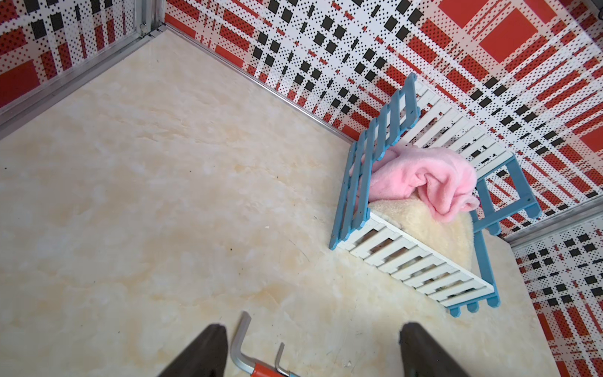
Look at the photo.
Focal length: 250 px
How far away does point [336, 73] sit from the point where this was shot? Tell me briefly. From the lens, point [336, 73] is about 59.6 cm away.
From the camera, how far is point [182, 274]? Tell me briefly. Point [182, 274] appears at a camera distance of 31.0 cm.
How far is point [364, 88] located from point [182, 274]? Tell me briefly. Measured point to point, point [364, 88] and point [182, 274] are 53.6 cm apart.
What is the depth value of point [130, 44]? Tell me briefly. The range from the camera to point [130, 44] is 50.7 cm.
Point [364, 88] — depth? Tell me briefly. Along the camera's viewing axis, point [364, 88] is 60.8 cm out.
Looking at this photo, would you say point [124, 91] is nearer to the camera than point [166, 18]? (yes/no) yes
